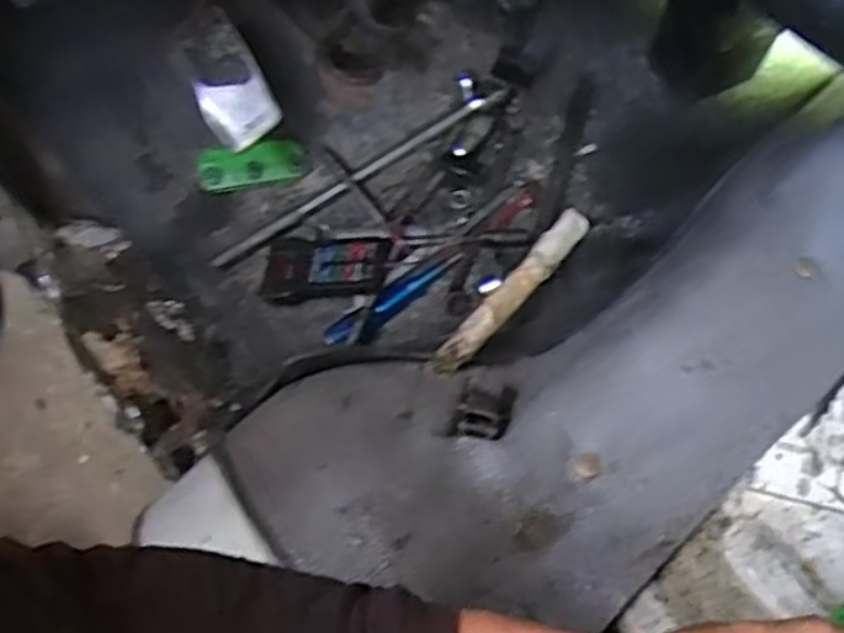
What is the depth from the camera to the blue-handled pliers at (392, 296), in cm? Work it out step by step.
Edge pixels: (330, 345), (457, 258)
Physical span across the view ≈ 15.1 cm
Span in pixels = √((457 - 330)² + (345 - 258)²) = 154 px
Focal length ≈ 830 px
Depth = focal length × physical span / span in pixels = 830 × 15.1 / 154 = 81.4 cm
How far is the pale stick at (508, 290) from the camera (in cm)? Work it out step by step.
Edge pixels: (583, 215), (440, 371)
Physical span across the view ≈ 19.0 cm
Span in pixels = √((583 - 440)² + (371 - 215)²) = 212 px
Depth = focal length × physical span / span in pixels = 830 × 19.0 / 212 = 74.4 cm
